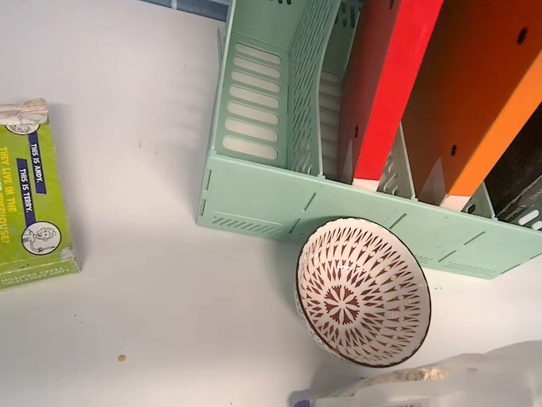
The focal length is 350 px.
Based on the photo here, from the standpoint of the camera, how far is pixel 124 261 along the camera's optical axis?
0.28 metres

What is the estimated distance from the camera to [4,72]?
0.34m

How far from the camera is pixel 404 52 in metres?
0.18

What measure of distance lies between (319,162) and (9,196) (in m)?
0.22

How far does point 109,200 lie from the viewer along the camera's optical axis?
29.8 cm

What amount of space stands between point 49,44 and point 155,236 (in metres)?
0.22

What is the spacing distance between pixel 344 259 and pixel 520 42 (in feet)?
0.62

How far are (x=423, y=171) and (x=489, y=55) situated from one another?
0.11m

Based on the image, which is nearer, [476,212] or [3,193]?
[3,193]

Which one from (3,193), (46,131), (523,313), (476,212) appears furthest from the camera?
(523,313)

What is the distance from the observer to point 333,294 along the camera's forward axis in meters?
0.30

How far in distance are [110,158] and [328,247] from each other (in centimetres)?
20.4

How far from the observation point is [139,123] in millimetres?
347

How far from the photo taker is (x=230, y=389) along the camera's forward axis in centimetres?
24.9

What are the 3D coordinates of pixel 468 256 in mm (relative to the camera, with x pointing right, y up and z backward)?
(194, -50, -331)

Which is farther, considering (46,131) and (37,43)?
(37,43)

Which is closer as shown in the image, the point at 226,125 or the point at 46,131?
the point at 46,131

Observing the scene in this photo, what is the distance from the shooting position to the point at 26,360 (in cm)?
22.8

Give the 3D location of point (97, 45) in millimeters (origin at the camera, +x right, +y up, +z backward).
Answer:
(-176, 148, -384)

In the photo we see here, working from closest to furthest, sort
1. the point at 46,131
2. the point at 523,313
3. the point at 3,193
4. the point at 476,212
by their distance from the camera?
the point at 3,193 → the point at 46,131 → the point at 476,212 → the point at 523,313

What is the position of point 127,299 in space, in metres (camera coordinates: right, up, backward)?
(-0.107, -0.068, -0.263)

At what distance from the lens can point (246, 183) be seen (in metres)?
0.26

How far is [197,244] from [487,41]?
25.6cm
